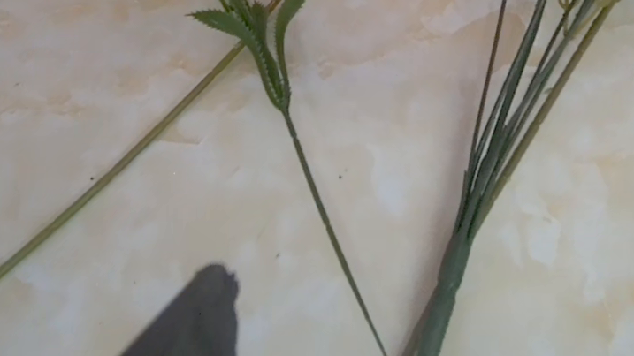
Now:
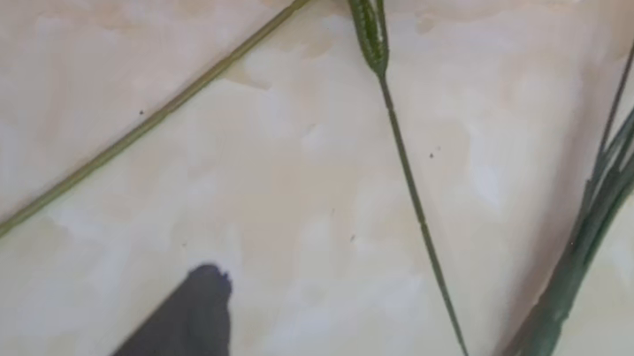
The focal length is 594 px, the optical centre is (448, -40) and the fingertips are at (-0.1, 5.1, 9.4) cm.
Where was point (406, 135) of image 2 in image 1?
[312, 162]
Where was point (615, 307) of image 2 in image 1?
[508, 279]
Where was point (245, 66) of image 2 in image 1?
[177, 127]
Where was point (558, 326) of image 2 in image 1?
[451, 297]
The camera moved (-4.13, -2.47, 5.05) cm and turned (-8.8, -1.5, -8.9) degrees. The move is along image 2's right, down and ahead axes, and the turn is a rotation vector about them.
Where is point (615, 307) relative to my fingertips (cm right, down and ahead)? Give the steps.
In image 1: (508, 279)
Lens distortion: small
With the camera's turn undone = (508, 279) rotated by (8.8, 1.5, 8.9) degrees = (479, 176)
Shift in x = 479 - 615 = -136 px
Pixels from centre = 479 - 448 = 31 px
Depth = (focal length × move right - pixels from centre × move ahead) / shift = (594 × (-4.13) - 31 × 5.05) / (-136) = (-2453.22 - 156.55) / (-136) = -2609.77 / (-136) = 19.2 cm
Right of the camera ≈ 5.5 cm
Down from the camera ≈ 10.5 cm
From the fingertips = (right, down, depth) - fingertips = (5.5, 10.5, 19.2) - (-0.1, 5.1, 9.4) = (5.6, 5.4, 9.8) cm
If I closed now, would that point be between the fingertips? no
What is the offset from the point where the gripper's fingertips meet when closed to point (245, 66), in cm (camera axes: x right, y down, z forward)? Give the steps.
In image 1: (177, 127)
Lens distortion: small, but non-square pixels can throw off triangulation
Depth ≈ 19.9 cm
Right of the camera ≈ -6.8 cm
Down from the camera ≈ 3.3 cm
From the fingertips = (right, down, depth) - fingertips = (-6.8, 3.3, 19.9) - (-0.1, 5.1, 9.4) = (-6.7, -1.8, 10.5) cm
If I closed now, would that point be between the fingertips? no
